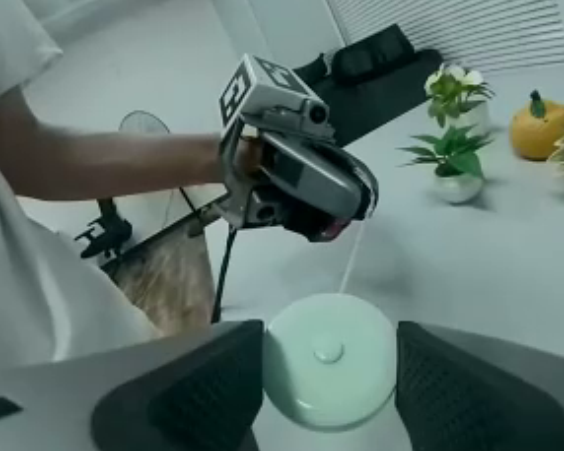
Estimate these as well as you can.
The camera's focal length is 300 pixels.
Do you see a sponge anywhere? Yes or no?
no

